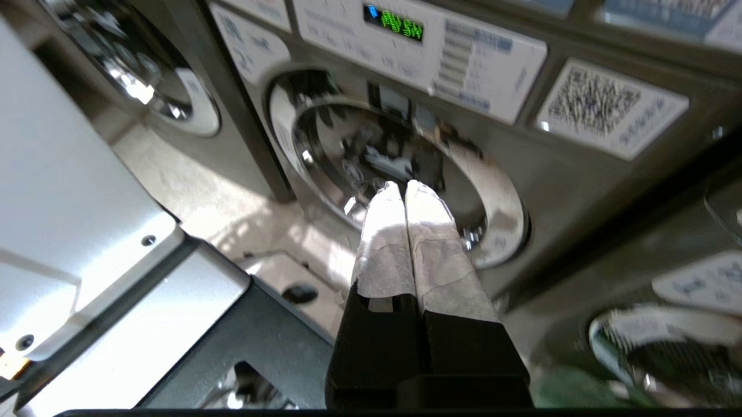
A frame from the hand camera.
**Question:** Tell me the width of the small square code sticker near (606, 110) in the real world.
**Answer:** about 10.2 cm

